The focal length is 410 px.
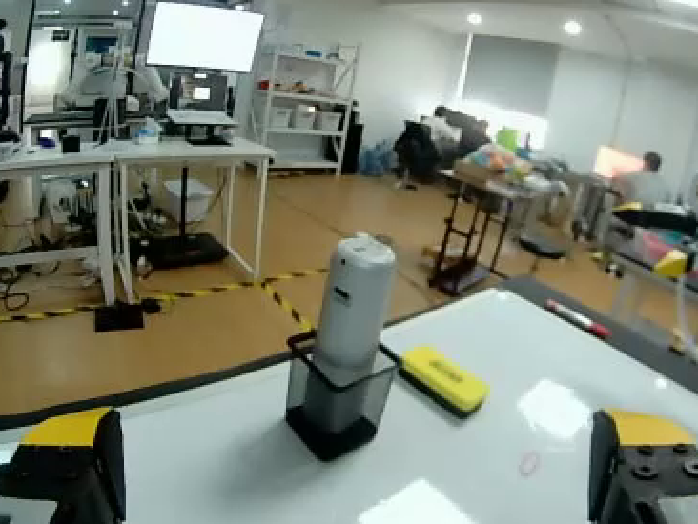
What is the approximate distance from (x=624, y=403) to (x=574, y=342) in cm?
16.2

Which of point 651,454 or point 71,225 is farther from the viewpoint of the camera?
point 71,225

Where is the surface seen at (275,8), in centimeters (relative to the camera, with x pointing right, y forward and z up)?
(-91.1, 411.1, 303.2)

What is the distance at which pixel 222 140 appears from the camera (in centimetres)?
198.9

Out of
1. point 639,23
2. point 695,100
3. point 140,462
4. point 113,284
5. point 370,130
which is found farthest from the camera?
point 370,130

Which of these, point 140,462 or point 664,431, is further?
point 140,462

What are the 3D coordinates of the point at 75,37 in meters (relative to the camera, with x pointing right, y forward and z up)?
(-3.633, 3.774, 2.879)

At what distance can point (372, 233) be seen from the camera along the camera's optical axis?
3.33 metres

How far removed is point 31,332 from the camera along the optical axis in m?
1.39

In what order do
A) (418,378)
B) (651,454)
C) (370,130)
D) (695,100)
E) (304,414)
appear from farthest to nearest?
1. (370,130)
2. (695,100)
3. (418,378)
4. (304,414)
5. (651,454)

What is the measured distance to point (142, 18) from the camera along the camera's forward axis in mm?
4290

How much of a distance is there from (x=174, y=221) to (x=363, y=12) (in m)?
3.90

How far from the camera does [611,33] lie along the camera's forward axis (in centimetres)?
321.6

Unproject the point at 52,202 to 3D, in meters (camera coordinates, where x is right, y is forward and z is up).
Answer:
(-2.183, 2.363, 0.403)

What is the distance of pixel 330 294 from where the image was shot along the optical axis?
0.31 metres

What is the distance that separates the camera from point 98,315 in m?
1.63

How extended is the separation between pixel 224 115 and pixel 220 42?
1.365 feet

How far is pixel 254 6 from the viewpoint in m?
4.24

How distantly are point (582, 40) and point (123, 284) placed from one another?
5.31 metres

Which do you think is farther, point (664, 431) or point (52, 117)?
point (52, 117)

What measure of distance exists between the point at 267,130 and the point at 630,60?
4.54 m

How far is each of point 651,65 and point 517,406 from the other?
5.19 m

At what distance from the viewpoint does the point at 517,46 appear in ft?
15.38
